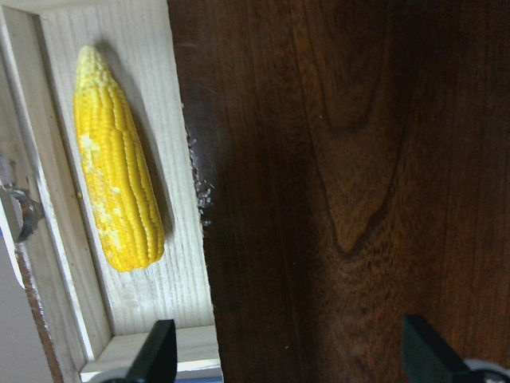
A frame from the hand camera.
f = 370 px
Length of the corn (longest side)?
It comes to about 7.2 inches.

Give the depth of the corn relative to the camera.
It's about 11.2 inches away.

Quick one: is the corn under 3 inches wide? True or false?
True.

